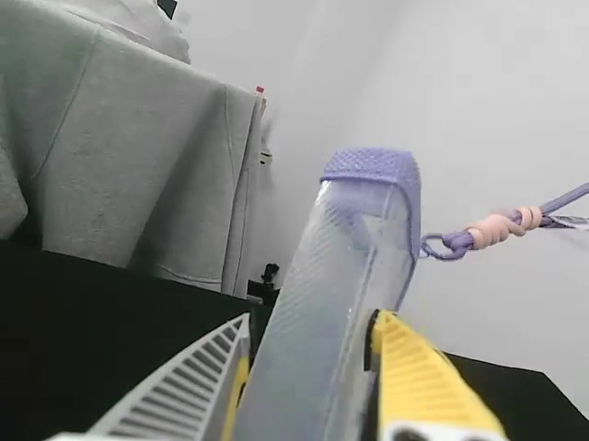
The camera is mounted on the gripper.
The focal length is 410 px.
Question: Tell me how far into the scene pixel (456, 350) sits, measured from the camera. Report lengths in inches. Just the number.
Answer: 42.4

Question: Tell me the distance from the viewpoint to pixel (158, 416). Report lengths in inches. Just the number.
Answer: 3.1

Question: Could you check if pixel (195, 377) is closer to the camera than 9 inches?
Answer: yes

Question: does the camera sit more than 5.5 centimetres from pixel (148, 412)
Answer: yes

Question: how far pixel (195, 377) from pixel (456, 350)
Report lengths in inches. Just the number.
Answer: 44.0

